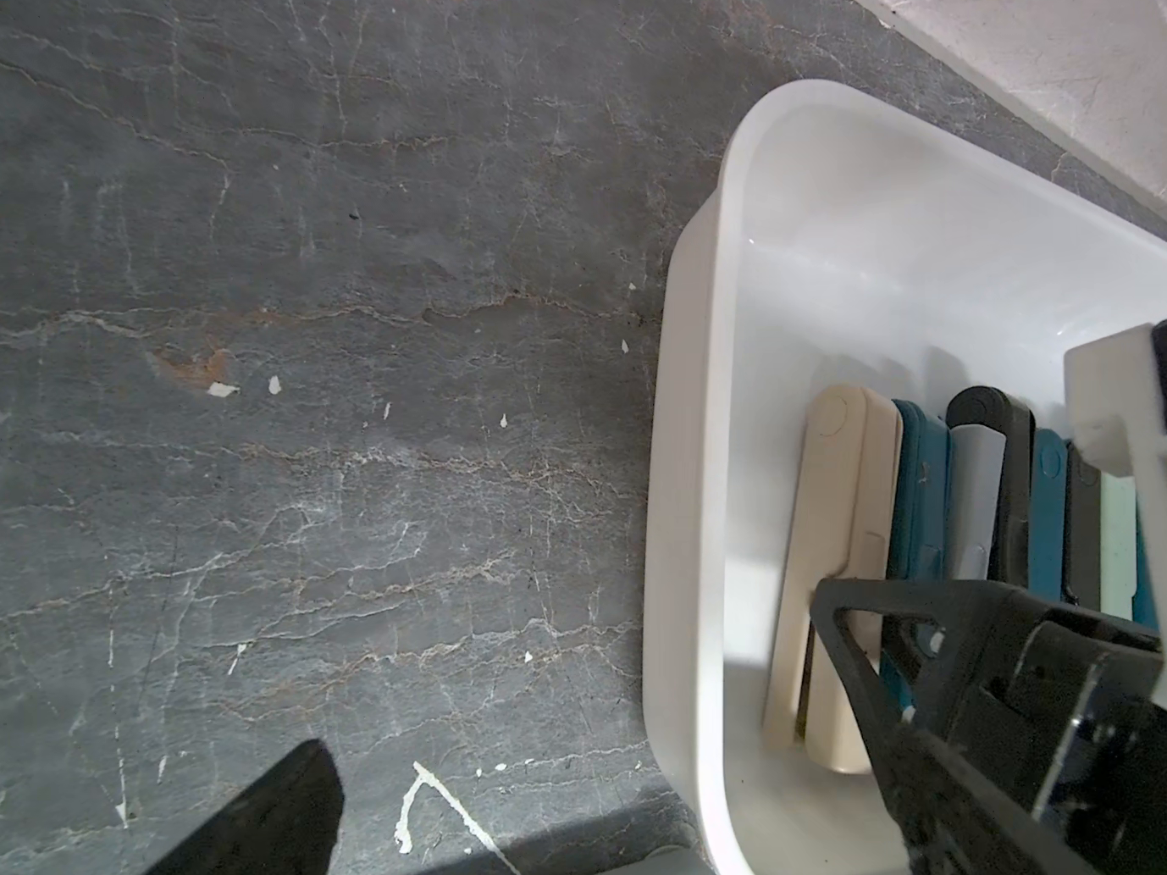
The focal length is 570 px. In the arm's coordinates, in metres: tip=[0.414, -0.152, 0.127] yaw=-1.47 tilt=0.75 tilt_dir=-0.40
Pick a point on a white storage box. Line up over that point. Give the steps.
White storage box: pixel (882, 261)
Going straight down, the gripper lands at: (487, 672)
Gap right in the image ≈ 0.177 m
Gap up in the image ≈ 0.165 m
Image right, in the arm's axes = (cos(yaw), sin(yaw)) = (cos(-1.47), sin(-1.47)) = (0.101, -0.995)
Image up, in the arm's axes = (-sin(yaw), cos(yaw)) = (0.995, 0.101)
Move = gap right × image right + gap up × image up = 0.177 × (0.101, -0.995) + 0.165 × (0.995, 0.101) = (0.182, -0.159) m
New position = tip + move = (0.414, -0.152) + (0.182, -0.159) = (0.596, -0.311) m
Length of the move = √(0.182² + (-0.159)²) = 0.242 m
Lined up before moving (within 0.02 m)? 0.242 ≥ 0.02, so no
